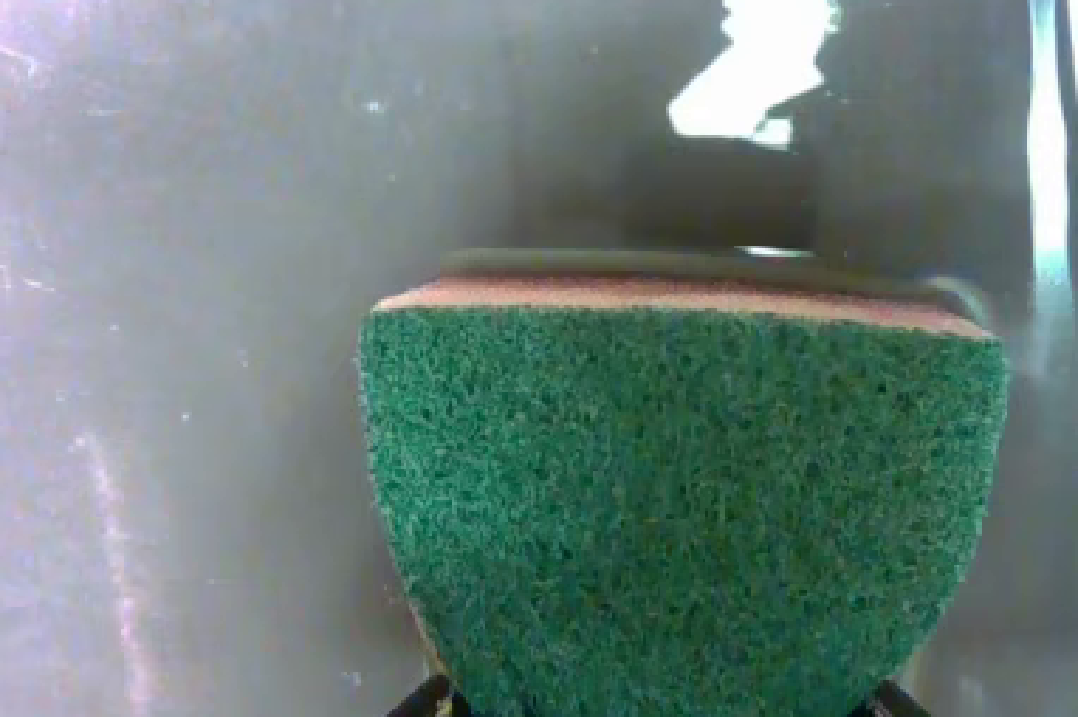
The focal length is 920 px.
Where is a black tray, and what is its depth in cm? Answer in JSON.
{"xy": [46, 309], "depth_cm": 10.3}
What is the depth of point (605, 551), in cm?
7.9
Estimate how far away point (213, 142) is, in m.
0.099
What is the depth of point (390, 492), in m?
0.081
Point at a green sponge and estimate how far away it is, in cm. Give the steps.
Position in the image: (681, 534)
Opposite edges: (399, 575), (963, 575)
Span in pixels = 963 - 399 = 564 px
Real span ≈ 5.0 cm
Depth = focal length * real span / span in pixels = 920 * 5.0 / 564 = 8.2 cm
